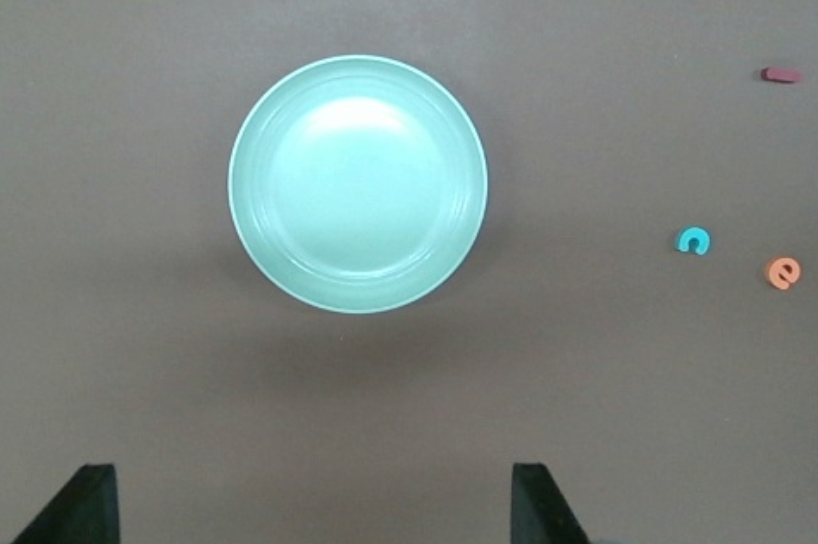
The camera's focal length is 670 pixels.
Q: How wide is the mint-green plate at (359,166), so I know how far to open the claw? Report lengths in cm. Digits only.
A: 19.6
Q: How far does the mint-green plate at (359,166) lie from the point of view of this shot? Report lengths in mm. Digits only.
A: 526
